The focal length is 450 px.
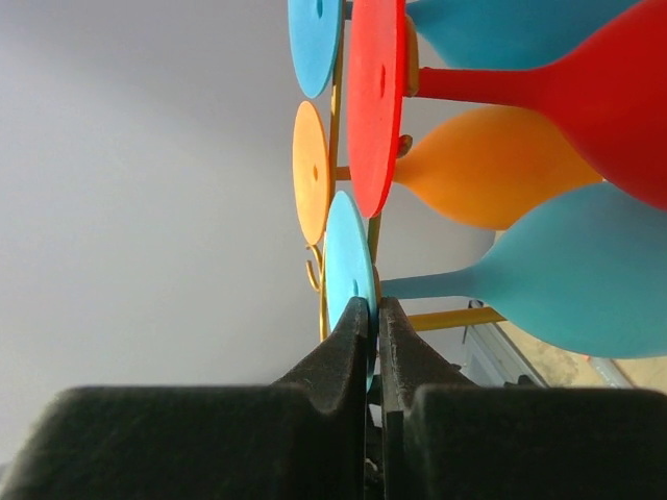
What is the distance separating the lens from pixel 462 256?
77.1 cm

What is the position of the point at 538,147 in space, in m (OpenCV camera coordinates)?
(0.103, -0.052, 0.219)

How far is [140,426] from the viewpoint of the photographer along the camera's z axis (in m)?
0.034

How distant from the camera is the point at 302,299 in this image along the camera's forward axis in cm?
75.7

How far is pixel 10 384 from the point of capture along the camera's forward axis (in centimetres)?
74.9

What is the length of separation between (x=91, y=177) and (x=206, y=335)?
0.292m

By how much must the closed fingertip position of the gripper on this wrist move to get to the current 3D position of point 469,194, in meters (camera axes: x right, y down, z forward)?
(0.058, -0.047, 0.085)

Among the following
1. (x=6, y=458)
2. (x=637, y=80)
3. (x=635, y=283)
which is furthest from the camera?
(x=6, y=458)

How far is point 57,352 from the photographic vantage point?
738mm

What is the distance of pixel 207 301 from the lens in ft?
2.418

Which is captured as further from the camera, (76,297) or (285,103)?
(76,297)

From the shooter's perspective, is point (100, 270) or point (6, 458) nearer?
point (100, 270)

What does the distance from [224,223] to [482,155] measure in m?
0.521

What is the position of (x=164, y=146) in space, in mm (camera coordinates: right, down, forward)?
(-225, -139, 634)

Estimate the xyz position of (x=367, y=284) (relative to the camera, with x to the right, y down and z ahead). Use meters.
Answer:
(0.011, 0.011, 0.137)

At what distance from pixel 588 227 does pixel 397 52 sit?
0.300ft

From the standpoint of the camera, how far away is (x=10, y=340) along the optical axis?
718mm

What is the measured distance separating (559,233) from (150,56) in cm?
58.7

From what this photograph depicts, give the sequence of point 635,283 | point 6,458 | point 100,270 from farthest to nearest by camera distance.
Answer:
point 6,458
point 100,270
point 635,283

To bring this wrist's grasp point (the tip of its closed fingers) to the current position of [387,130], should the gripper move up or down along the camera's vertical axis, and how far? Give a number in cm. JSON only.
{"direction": "up", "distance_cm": 4.4}

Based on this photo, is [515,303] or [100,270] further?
[100,270]

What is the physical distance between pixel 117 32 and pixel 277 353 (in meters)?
0.521

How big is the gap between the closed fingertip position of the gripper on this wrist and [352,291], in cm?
1.0

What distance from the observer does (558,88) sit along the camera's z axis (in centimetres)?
10.3

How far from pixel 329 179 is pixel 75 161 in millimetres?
525

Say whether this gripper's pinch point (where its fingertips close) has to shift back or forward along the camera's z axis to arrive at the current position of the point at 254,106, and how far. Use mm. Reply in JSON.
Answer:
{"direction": "forward", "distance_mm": 478}

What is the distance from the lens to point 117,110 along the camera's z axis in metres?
0.609
